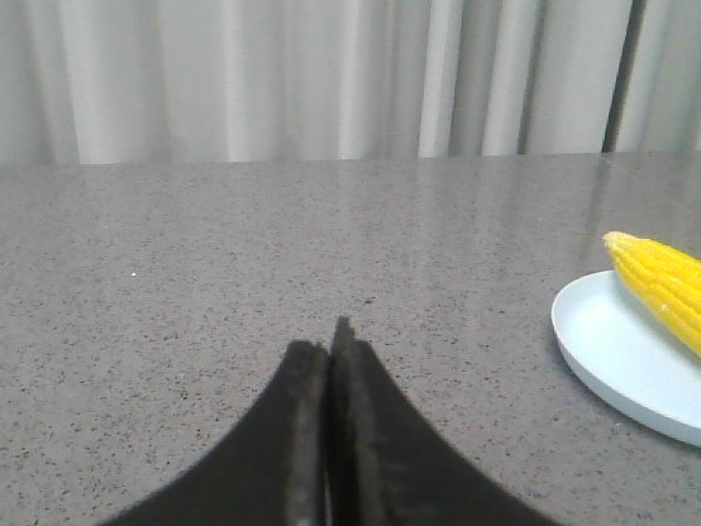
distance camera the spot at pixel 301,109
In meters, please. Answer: 0.754 m
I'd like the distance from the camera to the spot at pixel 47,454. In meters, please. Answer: 0.324 m
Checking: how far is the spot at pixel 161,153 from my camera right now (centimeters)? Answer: 74.9 cm
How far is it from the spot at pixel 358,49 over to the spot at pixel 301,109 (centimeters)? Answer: 10.0 cm
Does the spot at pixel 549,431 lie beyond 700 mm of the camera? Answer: nope
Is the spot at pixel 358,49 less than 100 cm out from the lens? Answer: yep
